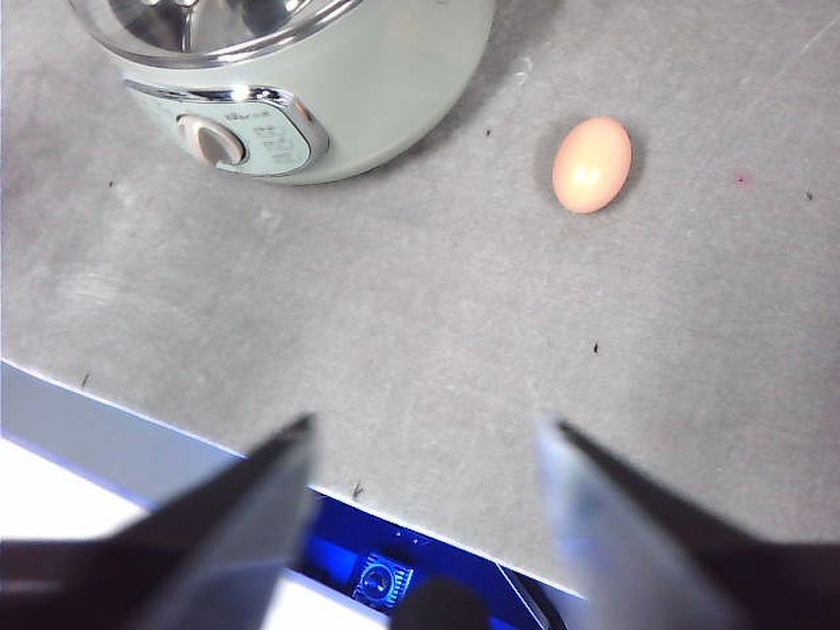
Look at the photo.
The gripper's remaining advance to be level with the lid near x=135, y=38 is 241mm.
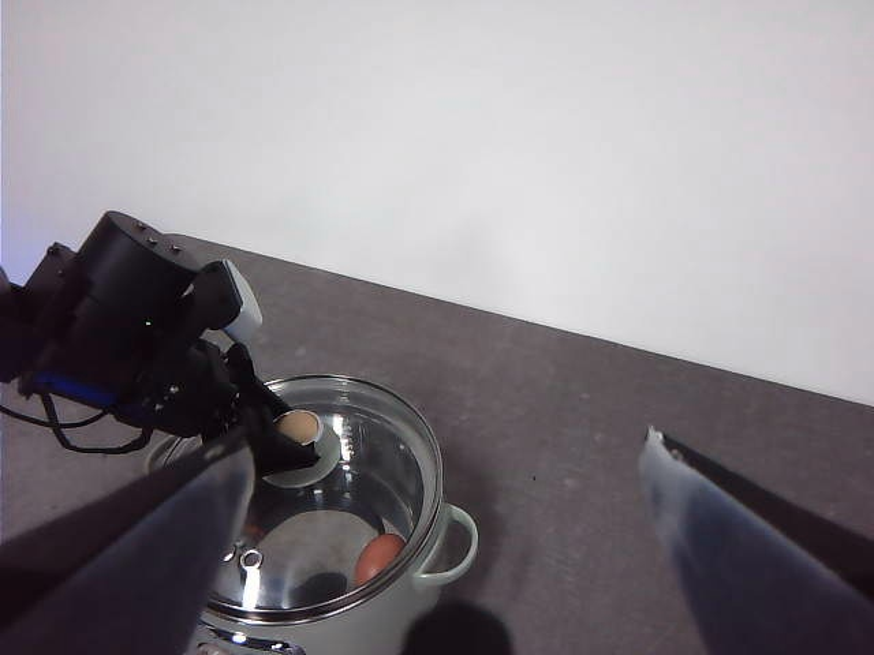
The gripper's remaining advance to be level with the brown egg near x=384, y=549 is 305mm.
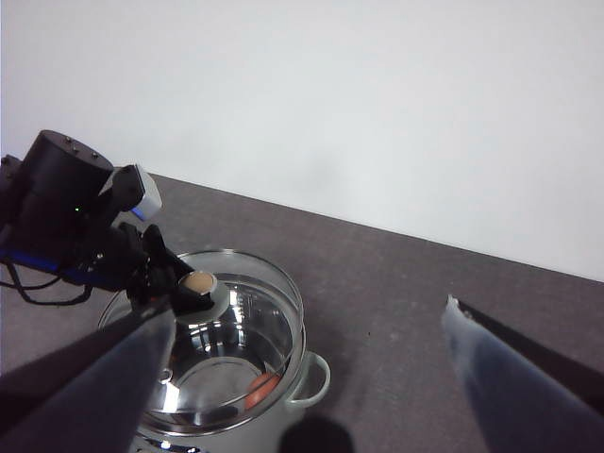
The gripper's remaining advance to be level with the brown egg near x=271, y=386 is 295mm.
